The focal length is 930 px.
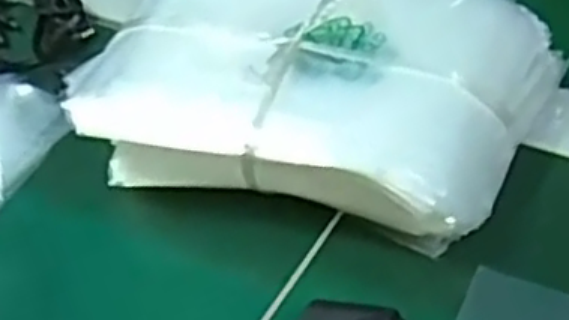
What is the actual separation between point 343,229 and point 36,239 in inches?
6.46

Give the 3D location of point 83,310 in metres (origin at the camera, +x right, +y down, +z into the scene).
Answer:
(-0.102, 0.077, 0.488)

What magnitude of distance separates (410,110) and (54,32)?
260 mm

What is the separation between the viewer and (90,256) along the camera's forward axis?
0.508 metres

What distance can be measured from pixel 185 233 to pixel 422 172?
147 millimetres

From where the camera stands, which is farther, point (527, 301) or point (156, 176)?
point (156, 176)

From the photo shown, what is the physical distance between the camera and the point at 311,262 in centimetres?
46.7

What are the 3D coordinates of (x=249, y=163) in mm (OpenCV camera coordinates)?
(-16, 2, 459)

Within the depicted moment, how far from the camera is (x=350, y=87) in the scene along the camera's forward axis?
469 mm

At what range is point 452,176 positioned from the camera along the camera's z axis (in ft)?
1.438

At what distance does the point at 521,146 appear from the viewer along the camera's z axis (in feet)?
1.646

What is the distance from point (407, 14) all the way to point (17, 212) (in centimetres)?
23.4

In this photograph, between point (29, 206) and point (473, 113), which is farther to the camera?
point (29, 206)

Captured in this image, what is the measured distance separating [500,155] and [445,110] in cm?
4.3

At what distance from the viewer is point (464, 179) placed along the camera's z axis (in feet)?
1.464

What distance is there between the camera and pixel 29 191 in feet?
1.746

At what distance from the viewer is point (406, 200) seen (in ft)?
1.416

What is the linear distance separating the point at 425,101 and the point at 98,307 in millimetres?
198

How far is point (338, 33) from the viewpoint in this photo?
0.494 m

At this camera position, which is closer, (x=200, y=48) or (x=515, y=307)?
(x=515, y=307)

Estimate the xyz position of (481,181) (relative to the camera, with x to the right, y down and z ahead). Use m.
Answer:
(0.098, 0.010, 0.457)
